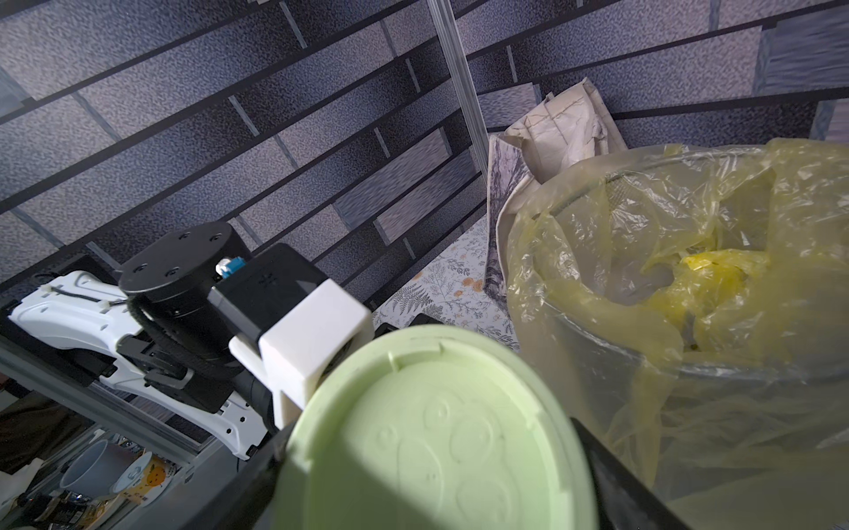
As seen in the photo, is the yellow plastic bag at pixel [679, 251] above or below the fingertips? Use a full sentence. The yellow plastic bag at pixel [679, 251] appears above the fingertips in the photo.
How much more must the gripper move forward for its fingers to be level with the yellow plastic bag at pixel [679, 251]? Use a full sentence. Ignoring sideways offset, the yellow plastic bag at pixel [679, 251] is ahead of the fingertips along the approach axis by 20.0 cm.
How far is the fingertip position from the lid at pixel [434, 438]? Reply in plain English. Straight-line range from the fingertips to the lid at pixel [434, 438]: 1.3 cm.
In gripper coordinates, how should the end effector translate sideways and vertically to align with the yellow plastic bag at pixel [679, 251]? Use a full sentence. It's 23.8 cm to the right and 2.6 cm down in the gripper's frame.
